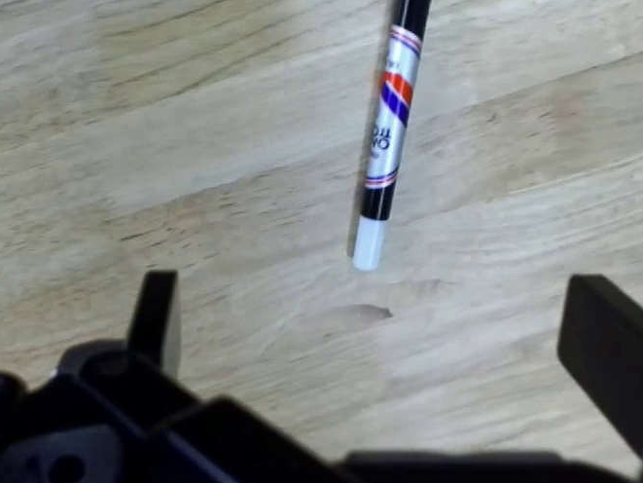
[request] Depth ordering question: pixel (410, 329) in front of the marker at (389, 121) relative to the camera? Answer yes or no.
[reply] No.
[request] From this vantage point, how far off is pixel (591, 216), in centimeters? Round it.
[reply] Somewhere near 40 centimeters.
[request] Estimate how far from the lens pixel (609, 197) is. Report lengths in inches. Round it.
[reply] About 16 inches from the camera.
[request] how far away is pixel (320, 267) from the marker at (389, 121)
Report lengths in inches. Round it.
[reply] Roughly 3 inches in a straight line.
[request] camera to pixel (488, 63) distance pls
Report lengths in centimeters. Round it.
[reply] It's about 36 centimeters away.
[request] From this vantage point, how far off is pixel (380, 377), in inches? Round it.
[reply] About 17 inches from the camera.
